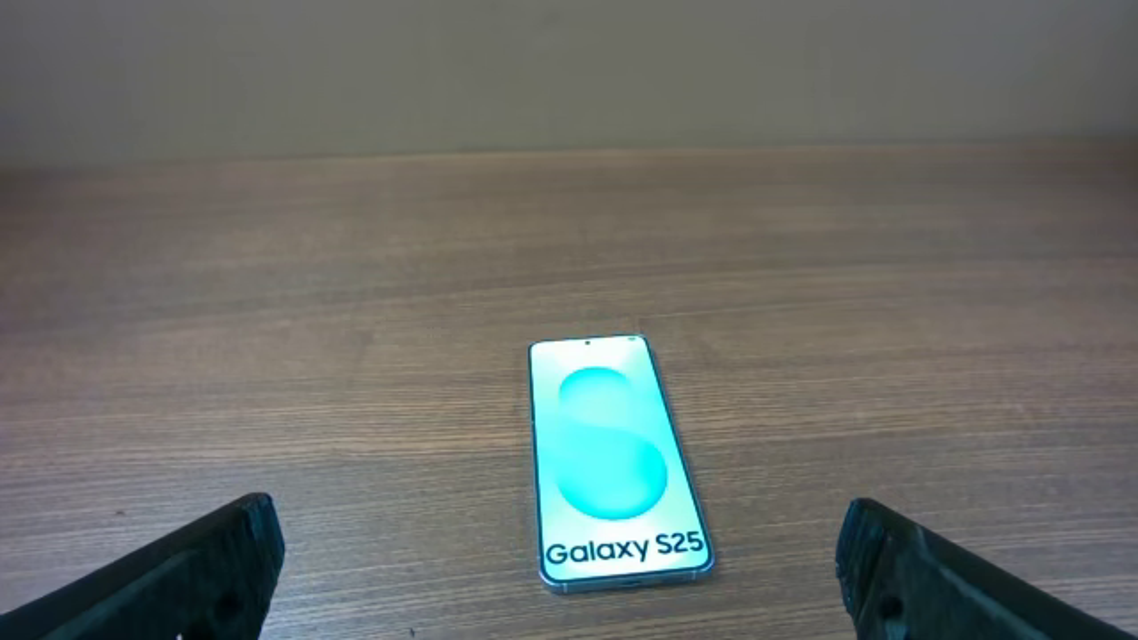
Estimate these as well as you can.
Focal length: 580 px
### the phone, width
(Unit: cm) Tell me briefly.
Around 6.7 cm, I'd say.

### How far off is the phone from whoever took this picture? (Unit: cm) Tell me briefly.
Roughly 23.6 cm.

